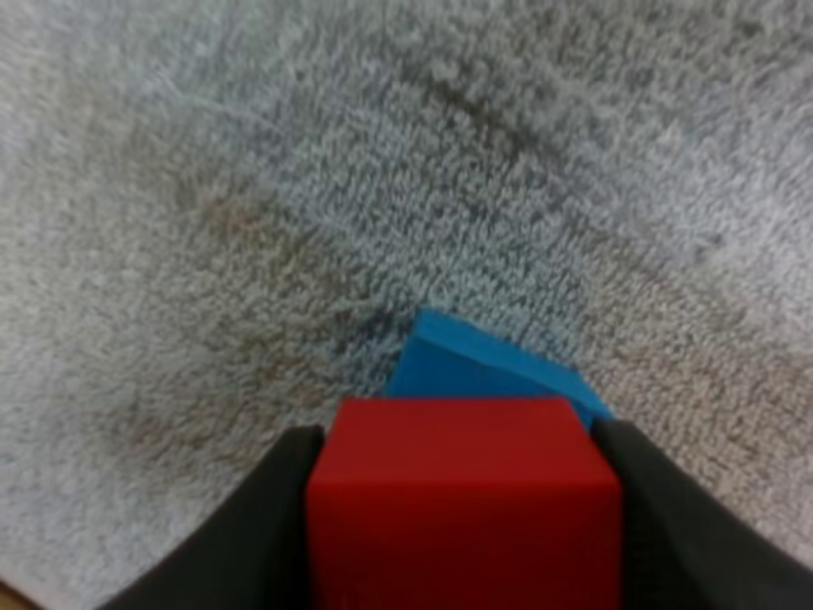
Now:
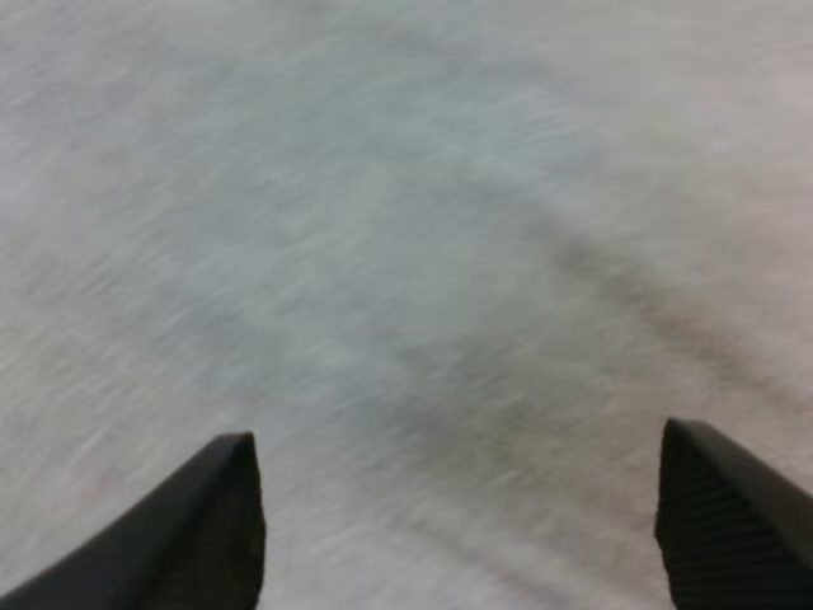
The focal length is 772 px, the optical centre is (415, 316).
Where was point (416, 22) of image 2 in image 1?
out of view
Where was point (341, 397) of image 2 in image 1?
out of view
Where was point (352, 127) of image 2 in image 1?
out of view
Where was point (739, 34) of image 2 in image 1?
out of view
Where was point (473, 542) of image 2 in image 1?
out of view
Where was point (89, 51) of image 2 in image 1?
out of view
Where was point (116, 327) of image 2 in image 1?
out of view
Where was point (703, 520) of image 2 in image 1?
on the gripper
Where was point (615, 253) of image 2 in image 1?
out of view
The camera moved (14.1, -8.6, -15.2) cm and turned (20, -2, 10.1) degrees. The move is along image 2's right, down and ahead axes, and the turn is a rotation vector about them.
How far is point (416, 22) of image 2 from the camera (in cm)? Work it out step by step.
In image 1: out of view, so can't triangulate
Depth ≈ 36.1 cm
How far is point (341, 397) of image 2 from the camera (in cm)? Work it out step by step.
In image 1: out of view, so can't triangulate
Depth ≈ 33.2 cm
